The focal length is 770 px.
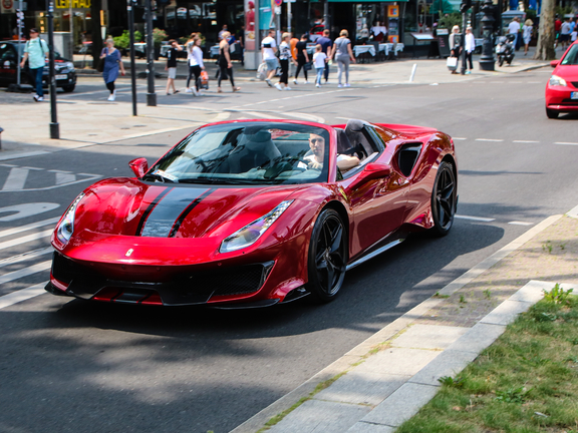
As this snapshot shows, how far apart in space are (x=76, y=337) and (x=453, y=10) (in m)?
50.9

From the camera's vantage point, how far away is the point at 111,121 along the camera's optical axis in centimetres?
1860

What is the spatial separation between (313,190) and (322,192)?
0.23ft

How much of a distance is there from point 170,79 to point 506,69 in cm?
1730

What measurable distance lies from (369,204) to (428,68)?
32.2 meters

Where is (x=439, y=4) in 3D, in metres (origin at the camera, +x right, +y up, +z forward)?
(10.17, 14.38, 52.27)

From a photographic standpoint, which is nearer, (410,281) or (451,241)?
(410,281)

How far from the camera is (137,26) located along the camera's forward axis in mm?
50860

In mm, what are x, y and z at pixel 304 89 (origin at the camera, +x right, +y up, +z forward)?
(544, 4432, 26965)

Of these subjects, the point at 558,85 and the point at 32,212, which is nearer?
the point at 32,212

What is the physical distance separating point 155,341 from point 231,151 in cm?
190

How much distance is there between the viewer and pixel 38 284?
6078 mm

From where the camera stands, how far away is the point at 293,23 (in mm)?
46343

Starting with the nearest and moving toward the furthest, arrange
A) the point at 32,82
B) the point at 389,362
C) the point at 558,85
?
the point at 389,362, the point at 558,85, the point at 32,82

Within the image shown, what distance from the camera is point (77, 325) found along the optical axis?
5058mm

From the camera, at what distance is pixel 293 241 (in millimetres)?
5062

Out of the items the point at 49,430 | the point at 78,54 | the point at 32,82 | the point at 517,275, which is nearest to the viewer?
the point at 49,430

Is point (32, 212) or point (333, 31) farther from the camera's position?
point (333, 31)

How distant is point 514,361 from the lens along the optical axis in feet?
13.1

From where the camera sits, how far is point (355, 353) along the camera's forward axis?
4.47 metres

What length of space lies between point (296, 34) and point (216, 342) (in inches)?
1711

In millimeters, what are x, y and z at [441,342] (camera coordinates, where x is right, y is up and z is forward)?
(880, -729, 4462)

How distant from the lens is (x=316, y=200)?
5381 millimetres
